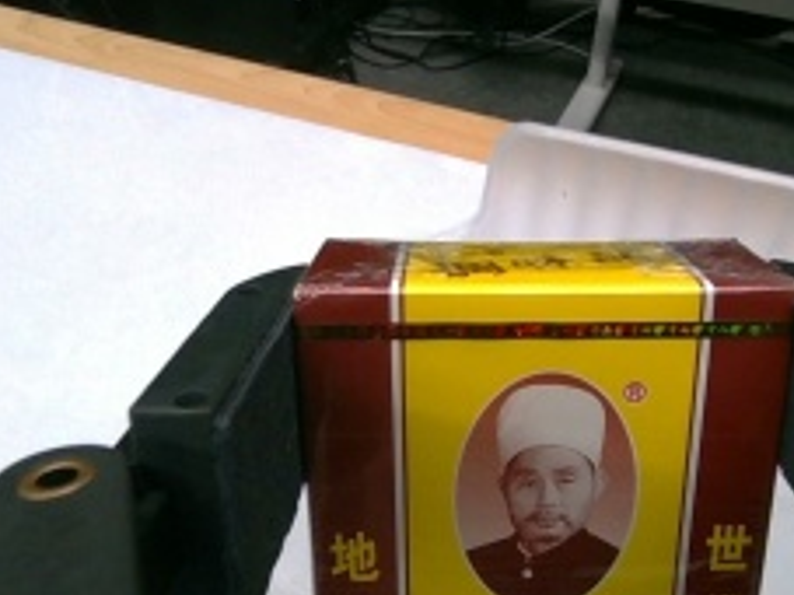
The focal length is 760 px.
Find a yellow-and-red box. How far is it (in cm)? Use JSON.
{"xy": [543, 376], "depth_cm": 8.7}
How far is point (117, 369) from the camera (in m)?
0.27
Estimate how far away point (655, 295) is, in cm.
8.6
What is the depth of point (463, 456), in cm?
9.0
